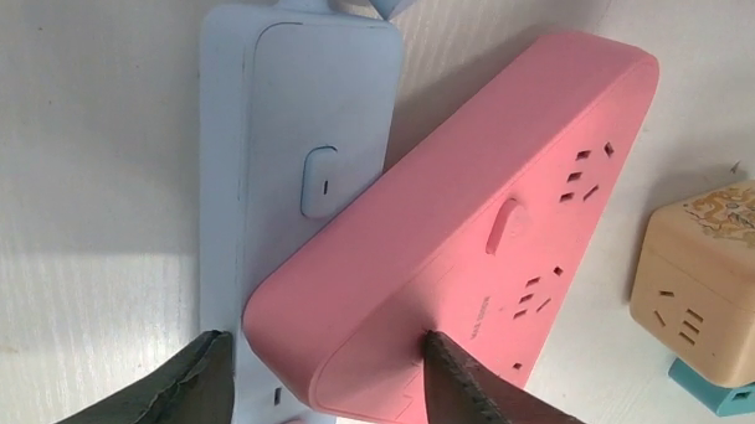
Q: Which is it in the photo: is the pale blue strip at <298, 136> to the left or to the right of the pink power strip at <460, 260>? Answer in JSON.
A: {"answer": "left"}
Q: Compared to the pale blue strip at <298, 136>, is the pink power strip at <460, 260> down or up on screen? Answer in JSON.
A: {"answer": "down"}
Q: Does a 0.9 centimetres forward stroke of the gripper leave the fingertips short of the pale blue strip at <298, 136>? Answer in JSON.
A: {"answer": true}
